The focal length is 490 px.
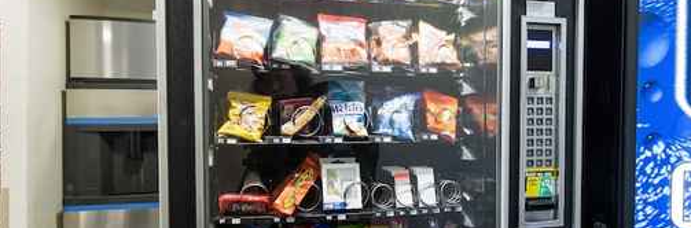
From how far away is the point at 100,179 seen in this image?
11.2 feet

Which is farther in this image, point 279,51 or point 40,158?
point 40,158

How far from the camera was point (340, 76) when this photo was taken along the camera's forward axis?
1.82 m

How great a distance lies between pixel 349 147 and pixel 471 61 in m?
0.55

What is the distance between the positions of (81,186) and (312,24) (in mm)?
2431

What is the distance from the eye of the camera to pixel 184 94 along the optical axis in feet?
4.30

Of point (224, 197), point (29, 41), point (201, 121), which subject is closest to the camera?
point (201, 121)

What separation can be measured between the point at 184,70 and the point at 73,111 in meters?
2.56

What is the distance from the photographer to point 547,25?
1549 mm

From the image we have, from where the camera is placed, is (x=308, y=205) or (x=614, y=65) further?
(x=308, y=205)

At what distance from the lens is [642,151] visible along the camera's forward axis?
4.81 ft

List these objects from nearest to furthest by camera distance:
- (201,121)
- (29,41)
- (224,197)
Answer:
(201,121) → (224,197) → (29,41)

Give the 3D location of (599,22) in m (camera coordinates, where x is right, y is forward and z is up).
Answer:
(0.81, 1.52, 0.29)

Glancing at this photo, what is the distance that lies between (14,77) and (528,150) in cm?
286

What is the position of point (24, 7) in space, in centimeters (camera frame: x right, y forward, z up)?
(-187, 292, 62)

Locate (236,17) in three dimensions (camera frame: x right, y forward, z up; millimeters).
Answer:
(-353, 1611, 317)

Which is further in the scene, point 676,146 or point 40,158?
point 40,158

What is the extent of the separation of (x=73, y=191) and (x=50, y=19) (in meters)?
1.15

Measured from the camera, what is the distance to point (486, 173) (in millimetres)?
1662

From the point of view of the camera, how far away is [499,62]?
4.96ft

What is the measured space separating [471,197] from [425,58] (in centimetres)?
53

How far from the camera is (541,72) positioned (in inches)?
60.7

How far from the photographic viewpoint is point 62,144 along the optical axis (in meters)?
3.45
